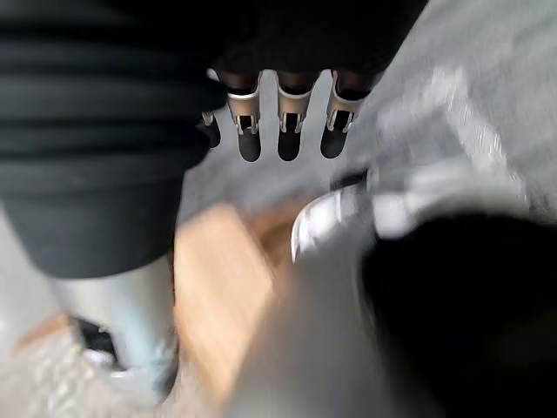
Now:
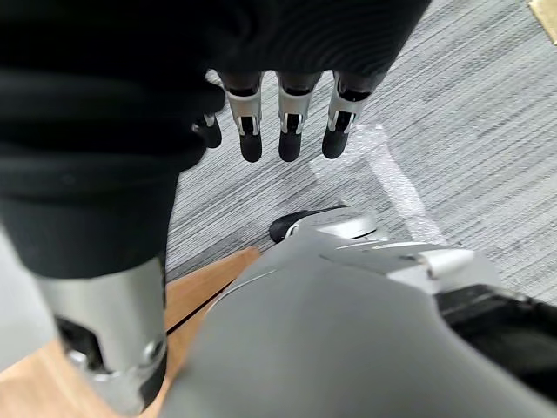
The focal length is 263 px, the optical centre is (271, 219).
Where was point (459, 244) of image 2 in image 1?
[546, 205]
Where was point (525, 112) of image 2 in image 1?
out of view
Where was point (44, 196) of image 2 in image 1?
on the gripper
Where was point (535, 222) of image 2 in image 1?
out of view
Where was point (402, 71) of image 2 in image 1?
[490, 12]
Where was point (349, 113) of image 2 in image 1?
on the gripper
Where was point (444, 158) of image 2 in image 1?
[535, 108]
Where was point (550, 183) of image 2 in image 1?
out of view
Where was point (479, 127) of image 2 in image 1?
out of view
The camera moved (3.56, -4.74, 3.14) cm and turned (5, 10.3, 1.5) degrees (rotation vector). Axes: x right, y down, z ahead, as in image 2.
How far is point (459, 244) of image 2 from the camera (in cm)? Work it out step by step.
In image 1: (546, 205)
Lens distortion: small
Corrected for the turn = (546, 205) rotated by (-5, -10.3, -1.5) degrees = (461, 223)
Disparity in y = 223 - 244 = -21 px
Pixels from centre = 223 - 219 = 4 px
Depth = (focal length * move down - pixels from centre * move ahead) / disparity = (263 * (-4.74) - 4 * 3.14) / (-21) = (-1246.62 - 12.56) / (-21) = -1259.18 / (-21) = 60.0 cm
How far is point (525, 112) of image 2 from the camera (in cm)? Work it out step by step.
In image 1: out of view, so can't triangulate
Depth: about 55.7 cm
